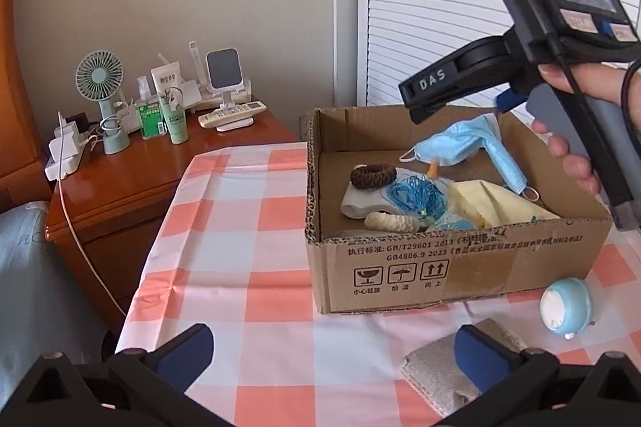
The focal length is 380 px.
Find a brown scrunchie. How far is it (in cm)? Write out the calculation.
Pixel: (374, 176)
Edges: (350, 177), (396, 177)
Apparent span = 396 - 350 = 46 px
Actual span ~ 4.7 cm
Distance = focal length * actual span / apparent span = 380 * 4.7 / 46 = 38.8 cm
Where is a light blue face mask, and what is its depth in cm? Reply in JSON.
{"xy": [459, 144], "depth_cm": 38.3}
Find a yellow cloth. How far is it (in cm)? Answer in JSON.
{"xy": [494, 204], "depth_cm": 34.5}
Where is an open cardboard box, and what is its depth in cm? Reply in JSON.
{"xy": [439, 271], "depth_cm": 26.6}
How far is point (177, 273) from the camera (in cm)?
31.9
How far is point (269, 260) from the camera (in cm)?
34.2
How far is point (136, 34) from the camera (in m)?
0.70
